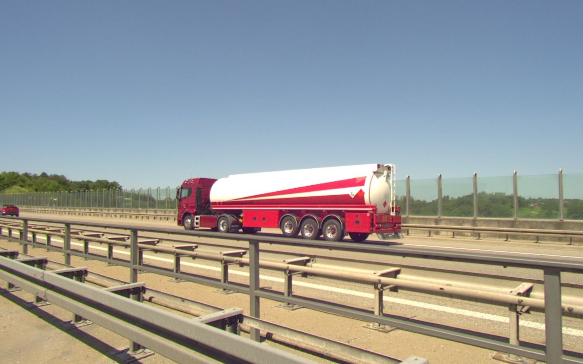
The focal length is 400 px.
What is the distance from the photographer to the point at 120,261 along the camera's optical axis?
31.8 ft

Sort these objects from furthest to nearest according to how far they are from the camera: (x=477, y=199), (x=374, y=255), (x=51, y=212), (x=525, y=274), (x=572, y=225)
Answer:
(x=51, y=212) → (x=477, y=199) → (x=572, y=225) → (x=374, y=255) → (x=525, y=274)

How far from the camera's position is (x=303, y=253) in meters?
13.6

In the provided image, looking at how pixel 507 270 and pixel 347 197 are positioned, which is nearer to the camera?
pixel 507 270

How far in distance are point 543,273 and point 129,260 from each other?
10469 millimetres

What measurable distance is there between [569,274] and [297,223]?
11.5 metres

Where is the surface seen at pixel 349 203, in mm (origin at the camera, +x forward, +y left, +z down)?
(17427, -2540, 917)

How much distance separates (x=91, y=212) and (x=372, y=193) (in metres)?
50.6

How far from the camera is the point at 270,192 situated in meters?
20.6

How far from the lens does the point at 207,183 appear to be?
24.3 meters

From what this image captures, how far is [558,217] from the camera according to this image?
19.4 meters

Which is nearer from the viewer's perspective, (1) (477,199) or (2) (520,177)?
(2) (520,177)

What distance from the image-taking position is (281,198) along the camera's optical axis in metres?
19.9

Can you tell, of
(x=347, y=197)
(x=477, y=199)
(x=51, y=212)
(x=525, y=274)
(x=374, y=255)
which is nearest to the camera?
(x=525, y=274)

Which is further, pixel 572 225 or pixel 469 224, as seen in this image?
pixel 469 224

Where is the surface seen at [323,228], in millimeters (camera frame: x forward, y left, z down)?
(18184, -1464, 2059)

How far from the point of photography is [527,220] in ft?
66.4

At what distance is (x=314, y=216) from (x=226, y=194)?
7318mm

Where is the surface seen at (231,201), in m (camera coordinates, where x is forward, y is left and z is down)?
(24.27, 3.67, 1.18)

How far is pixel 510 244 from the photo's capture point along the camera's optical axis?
19038mm

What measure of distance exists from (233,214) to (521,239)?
15.7m

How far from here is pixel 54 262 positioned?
9.08m

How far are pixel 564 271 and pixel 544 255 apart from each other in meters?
5.14
